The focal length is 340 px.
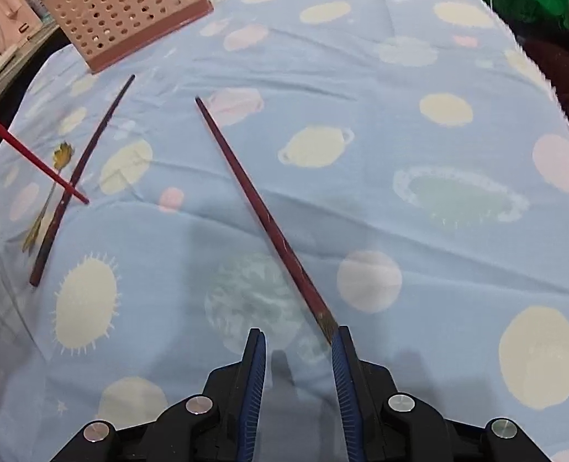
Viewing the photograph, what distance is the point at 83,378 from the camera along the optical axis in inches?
6.46

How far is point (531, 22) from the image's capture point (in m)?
0.579

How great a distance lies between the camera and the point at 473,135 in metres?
0.177

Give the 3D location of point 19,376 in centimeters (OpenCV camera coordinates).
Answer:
(-19.7, 10.1, 17.8)

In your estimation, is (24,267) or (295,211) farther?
(24,267)

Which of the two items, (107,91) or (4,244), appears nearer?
(4,244)

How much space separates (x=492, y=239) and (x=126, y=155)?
259mm

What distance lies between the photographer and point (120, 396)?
15.3cm

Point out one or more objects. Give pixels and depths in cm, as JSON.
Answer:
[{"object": "dark red chopstick", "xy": [263, 216], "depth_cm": 18.4}, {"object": "small yellow utensil", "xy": [47, 194], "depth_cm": 26.8}]

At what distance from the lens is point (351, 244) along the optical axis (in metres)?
0.163

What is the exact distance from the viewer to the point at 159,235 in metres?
0.198

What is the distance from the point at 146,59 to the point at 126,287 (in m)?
0.289

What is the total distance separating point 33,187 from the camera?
0.284 meters

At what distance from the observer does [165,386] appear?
0.151 m

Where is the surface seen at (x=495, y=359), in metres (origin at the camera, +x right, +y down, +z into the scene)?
(0.090, 0.054, 0.119)

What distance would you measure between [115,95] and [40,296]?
8.79 inches

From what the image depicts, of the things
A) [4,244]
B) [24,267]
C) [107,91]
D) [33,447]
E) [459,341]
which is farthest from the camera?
[107,91]

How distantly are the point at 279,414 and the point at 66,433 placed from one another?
139 millimetres
